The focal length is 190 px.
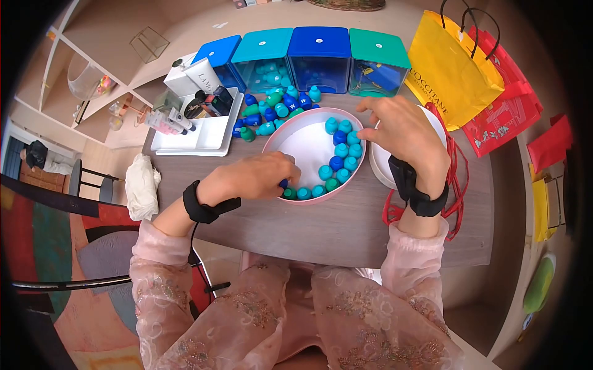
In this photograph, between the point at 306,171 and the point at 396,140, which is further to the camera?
the point at 306,171

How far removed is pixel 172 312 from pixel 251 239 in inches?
8.55

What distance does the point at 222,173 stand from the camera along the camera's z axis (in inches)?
8.89

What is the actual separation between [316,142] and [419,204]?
24.5cm

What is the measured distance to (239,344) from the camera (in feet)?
0.54

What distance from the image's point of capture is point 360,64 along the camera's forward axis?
0.33 metres

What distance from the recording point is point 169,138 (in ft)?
1.48

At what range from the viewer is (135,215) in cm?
37.2

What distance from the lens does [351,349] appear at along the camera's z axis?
0.554ft

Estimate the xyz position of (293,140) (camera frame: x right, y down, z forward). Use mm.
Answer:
(9, -110, 384)

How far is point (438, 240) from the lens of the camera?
194 mm

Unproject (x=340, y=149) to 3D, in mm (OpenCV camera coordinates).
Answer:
(93, -77, 325)

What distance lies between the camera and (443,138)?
29.5 cm

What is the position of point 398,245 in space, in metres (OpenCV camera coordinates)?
(0.157, 0.076, 0.234)

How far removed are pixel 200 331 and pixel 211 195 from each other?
173mm

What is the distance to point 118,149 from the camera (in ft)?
4.21

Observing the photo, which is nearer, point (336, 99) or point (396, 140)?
point (396, 140)

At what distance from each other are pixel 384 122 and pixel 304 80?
0.964 feet

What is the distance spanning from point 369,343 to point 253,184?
0.836 ft

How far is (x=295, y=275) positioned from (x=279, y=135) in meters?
0.34
